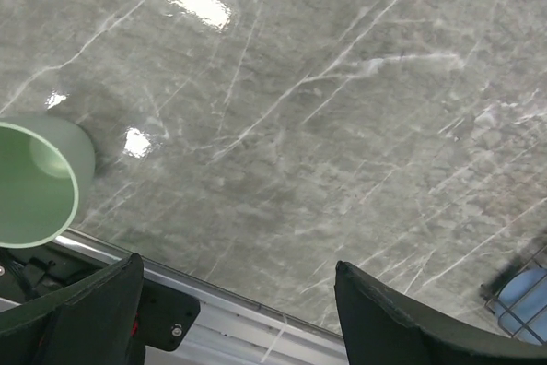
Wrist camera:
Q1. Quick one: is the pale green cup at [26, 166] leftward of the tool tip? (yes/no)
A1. Yes

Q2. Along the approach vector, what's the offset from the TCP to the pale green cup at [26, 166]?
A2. 0.135m

